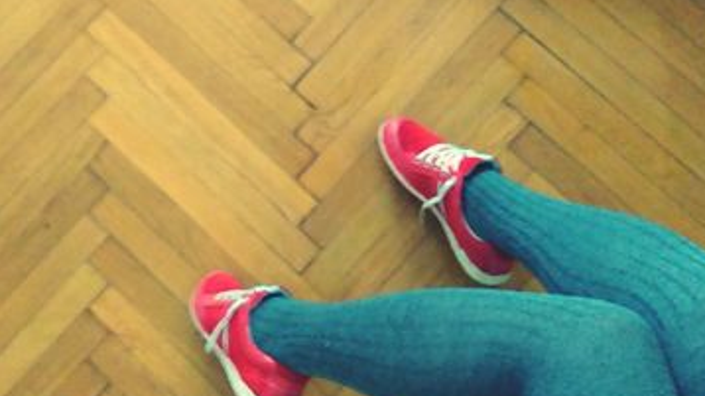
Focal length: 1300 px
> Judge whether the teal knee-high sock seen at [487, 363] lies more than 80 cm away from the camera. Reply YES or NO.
YES
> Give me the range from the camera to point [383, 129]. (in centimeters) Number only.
166
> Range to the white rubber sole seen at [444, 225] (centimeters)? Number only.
164
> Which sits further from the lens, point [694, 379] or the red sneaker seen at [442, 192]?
red sneaker seen at [442, 192]
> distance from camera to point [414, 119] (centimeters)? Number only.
168
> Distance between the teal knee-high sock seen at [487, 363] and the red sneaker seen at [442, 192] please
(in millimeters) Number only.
378
